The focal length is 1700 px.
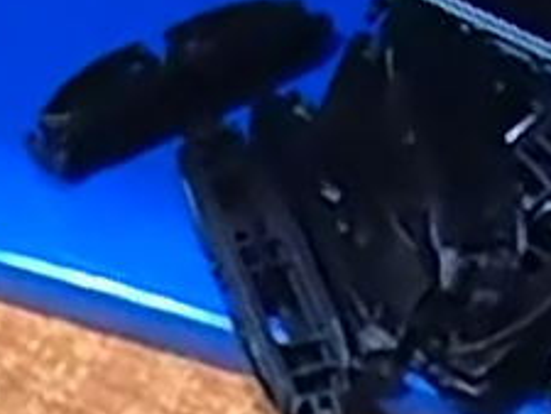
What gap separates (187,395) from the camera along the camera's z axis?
0.386 m

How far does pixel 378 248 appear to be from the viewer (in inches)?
14.46

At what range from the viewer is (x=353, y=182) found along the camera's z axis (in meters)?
0.382

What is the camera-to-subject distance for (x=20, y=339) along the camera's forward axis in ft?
1.281

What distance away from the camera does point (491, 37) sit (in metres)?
0.393

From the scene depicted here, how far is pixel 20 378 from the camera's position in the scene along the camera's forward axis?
15.11 inches

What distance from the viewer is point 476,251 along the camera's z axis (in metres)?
0.337

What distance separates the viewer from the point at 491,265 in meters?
0.335

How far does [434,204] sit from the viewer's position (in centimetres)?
34.6
